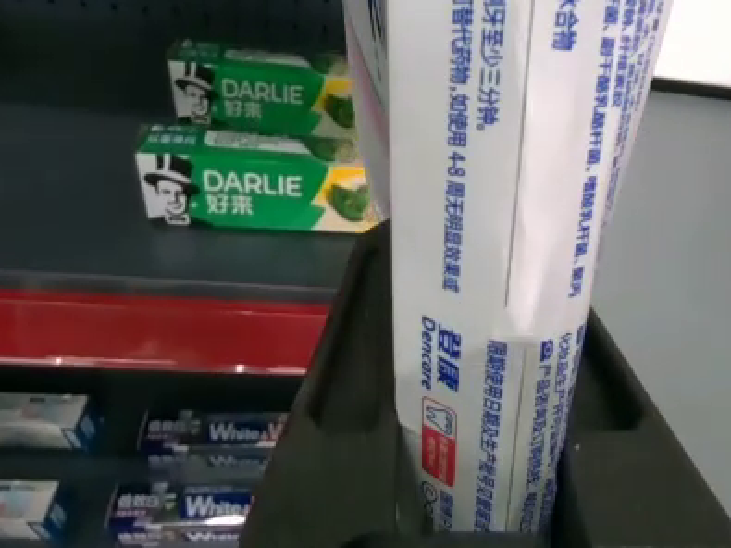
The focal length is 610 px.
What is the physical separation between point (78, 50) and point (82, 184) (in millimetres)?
172

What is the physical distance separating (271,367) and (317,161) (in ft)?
0.381

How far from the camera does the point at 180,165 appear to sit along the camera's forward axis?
33.5 cm

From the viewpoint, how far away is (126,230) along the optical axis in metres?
0.353

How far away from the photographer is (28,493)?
24.40 inches

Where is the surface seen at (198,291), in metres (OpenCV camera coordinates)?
(-0.087, 0.009, 0.329)

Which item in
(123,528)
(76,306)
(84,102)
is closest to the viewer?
(76,306)

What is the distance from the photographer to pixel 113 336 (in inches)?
13.04

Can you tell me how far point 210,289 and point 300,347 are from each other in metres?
0.057

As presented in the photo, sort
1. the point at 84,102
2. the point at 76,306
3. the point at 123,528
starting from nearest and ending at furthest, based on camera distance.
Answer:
the point at 76,306 < the point at 84,102 < the point at 123,528

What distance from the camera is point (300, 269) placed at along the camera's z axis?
1.124ft

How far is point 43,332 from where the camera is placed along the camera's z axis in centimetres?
33.1

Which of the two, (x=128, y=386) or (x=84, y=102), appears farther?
(x=128, y=386)

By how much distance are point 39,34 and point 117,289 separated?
299mm

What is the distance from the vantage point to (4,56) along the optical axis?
0.479 m

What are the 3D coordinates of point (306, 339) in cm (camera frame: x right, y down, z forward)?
(-3.1, 3.6, 33.4)

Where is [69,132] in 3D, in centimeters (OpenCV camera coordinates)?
(-19.6, -9.5, 41.8)

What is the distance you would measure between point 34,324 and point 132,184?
4.03 inches

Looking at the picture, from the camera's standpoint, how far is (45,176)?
0.384 metres

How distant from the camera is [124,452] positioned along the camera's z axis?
0.696 m

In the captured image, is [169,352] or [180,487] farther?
[180,487]

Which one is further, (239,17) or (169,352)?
(239,17)
